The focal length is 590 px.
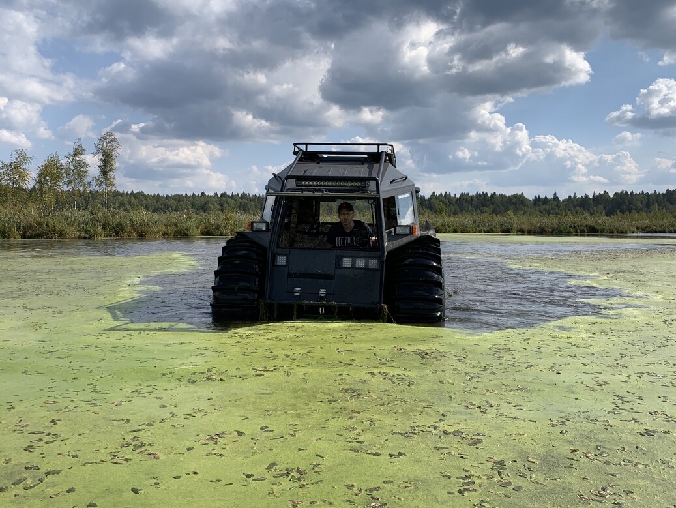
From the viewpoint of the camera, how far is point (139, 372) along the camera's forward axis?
495 cm

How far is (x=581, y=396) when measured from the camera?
4.38 meters

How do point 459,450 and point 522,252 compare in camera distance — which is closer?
point 459,450

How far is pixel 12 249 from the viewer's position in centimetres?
1932

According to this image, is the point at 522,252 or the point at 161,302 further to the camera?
the point at 522,252

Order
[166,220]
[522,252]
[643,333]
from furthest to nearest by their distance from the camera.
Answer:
[166,220], [522,252], [643,333]

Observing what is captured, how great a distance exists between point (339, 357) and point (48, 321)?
401 cm

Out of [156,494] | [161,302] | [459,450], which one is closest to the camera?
[156,494]

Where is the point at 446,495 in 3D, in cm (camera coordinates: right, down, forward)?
(52, 115, 282)

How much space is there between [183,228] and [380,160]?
23.0 meters

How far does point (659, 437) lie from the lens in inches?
140

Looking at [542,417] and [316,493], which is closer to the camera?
[316,493]

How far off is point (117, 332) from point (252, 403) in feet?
10.0

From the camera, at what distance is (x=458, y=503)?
9.04ft

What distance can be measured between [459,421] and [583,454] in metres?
0.78

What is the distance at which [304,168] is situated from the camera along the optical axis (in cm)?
817

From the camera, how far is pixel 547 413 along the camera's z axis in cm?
400

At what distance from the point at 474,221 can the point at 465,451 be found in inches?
1591

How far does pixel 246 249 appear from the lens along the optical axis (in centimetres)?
774

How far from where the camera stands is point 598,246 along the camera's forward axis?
2477 centimetres

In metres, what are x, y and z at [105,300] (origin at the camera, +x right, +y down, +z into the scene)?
(-3.53, 0.70, 9.08)

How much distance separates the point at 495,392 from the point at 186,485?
2.47 meters

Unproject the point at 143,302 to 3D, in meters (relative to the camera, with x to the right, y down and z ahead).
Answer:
(-2.91, 0.72, 8.96)
